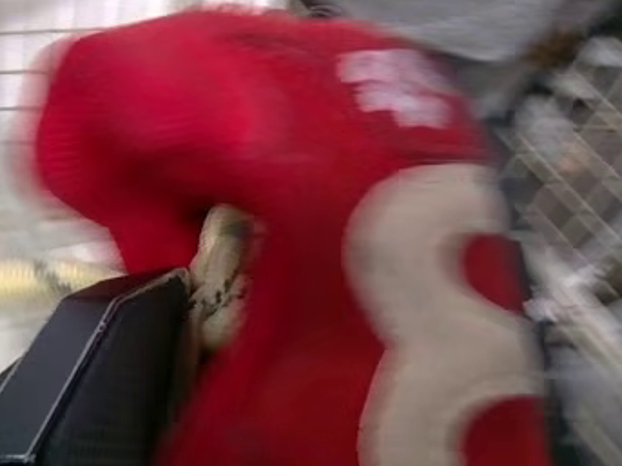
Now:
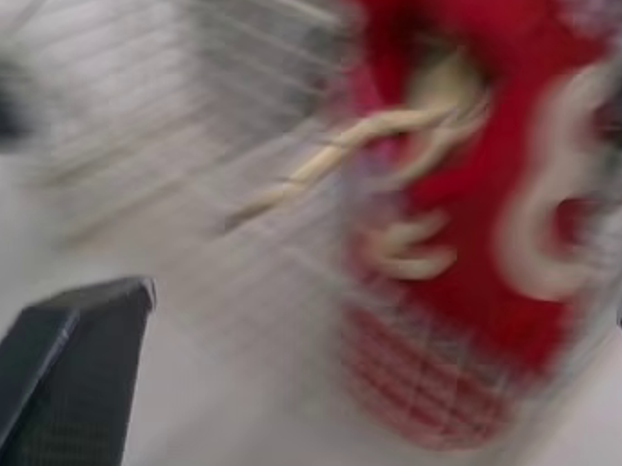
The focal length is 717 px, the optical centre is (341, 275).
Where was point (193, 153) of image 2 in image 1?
hidden
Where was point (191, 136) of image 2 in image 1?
hidden
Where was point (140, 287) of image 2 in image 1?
on the gripper
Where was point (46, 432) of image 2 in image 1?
on the gripper
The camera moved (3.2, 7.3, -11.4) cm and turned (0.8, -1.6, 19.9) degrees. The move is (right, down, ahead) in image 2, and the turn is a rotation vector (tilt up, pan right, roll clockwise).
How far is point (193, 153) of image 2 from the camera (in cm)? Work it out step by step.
Match in image 1: hidden, so can't triangulate
Estimated depth ≈ 39.6 cm
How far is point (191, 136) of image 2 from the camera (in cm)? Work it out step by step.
Match in image 1: hidden, so can't triangulate
Estimated depth ≈ 39.7 cm
